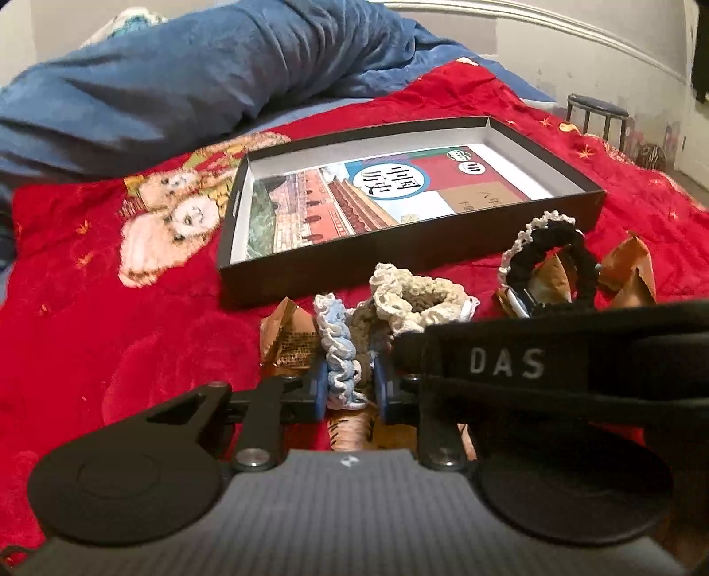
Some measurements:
Of the blue-and-white crocheted scrunchie @ (339,350) and the red plush blanket @ (133,337), the one sitting further away is the red plush blanket.
Out of the blue duvet @ (177,80) and the shallow black box @ (442,258), closest to the camera is the shallow black box.
Going straight from the shallow black box @ (442,258) to the blue-and-white crocheted scrunchie @ (339,350) covers 5 inches.
The distance from the camera to the surface at (490,87) is 22 inches.
Relative to the camera, the surface at (347,441) sits at a depth of 6 inches.
When the surface at (175,94) and the surface at (586,212) are compared by distance to the camera, the closer is the surface at (586,212).
